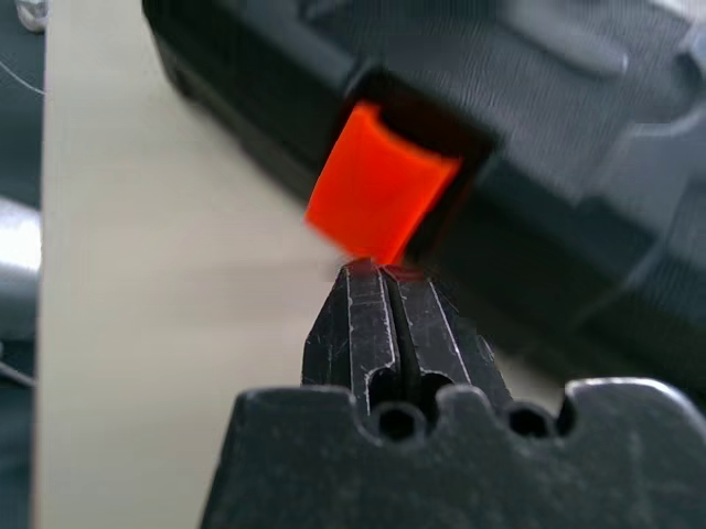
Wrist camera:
What's the distance to pixel <579, 282> from the camera position in cm?
=> 9.8 cm
what is distance of the orange latch near <382, 197> to the camera
Use cm.
=> 10.7 cm
Compute the depth of pixel <581, 196> in camera coordinates. Use cm.
=> 9.5 cm
Please tell me the depth of pixel <199, 30> as seen from the camera. Use cm.
=> 12.7 cm
Distance from pixel <76, 493> to the orange latch near <382, 197> in cm?
=> 9.7 cm
Estimate how far from the lens pixel <602, 223> is. Use cm.
=> 9.4 cm
please estimate depth for pixel <416, 186>
Use cm.
=> 10.1 cm
